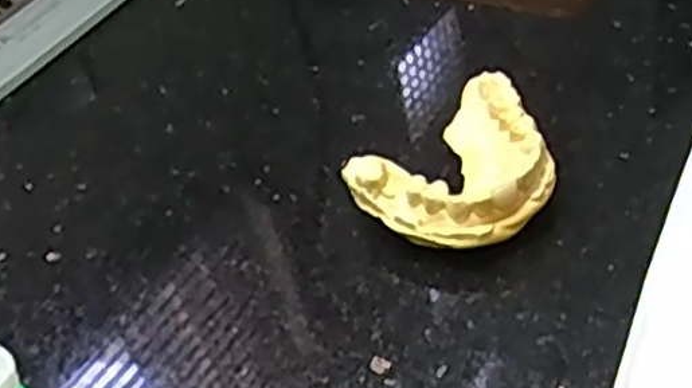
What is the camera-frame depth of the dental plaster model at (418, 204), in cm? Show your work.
Edges: (355, 204), (521, 97)
Physical size parallel to the image plane: about 6.6 cm
Apparent size = sqrt((521 - 355)^2 + (204 - 97)^2) = 197 px
Focal length: about 890 px
Depth = focal length * physical size / apparent size = 890 * 6.6 / 197 = 29.8 cm
